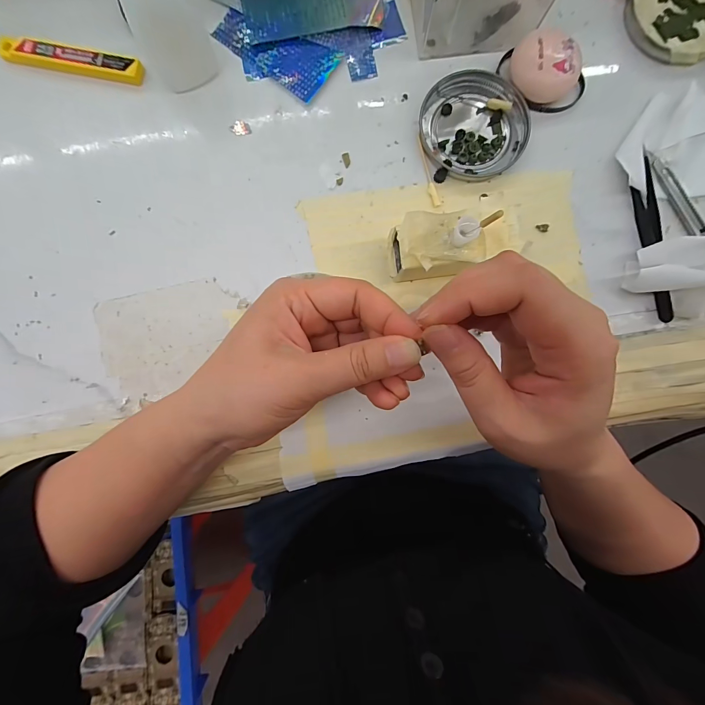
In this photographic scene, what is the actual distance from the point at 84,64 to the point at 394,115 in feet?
0.756

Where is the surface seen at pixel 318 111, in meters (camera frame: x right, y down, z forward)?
(-0.026, -0.182, 0.254)

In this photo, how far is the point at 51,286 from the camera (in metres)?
0.247

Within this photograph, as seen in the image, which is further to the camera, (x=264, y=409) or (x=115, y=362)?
(x=115, y=362)

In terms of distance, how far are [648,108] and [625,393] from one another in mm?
214

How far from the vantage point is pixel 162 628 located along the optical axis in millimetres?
494

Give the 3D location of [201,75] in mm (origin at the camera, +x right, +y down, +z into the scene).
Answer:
(-111, -205, 250)

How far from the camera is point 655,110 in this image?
0.818 feet

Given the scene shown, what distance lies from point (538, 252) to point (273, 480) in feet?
0.832

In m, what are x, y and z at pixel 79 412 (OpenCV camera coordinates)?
(-0.196, 0.043, 0.242)

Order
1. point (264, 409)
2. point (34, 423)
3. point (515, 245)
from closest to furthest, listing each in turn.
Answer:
point (264, 409)
point (515, 245)
point (34, 423)

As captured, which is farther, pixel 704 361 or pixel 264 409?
pixel 704 361

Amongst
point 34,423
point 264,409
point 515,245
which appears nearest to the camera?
point 264,409

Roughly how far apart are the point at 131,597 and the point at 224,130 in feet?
2.025

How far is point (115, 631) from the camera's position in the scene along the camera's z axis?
492 millimetres

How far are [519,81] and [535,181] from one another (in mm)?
70

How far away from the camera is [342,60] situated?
0.254 metres

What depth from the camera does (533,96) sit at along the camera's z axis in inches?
9.68

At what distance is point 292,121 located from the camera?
0.831ft

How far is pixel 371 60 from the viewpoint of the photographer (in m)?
0.256

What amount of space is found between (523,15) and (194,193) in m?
0.277

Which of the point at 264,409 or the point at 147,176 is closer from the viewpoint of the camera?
the point at 264,409

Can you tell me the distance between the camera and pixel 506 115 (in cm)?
25.4
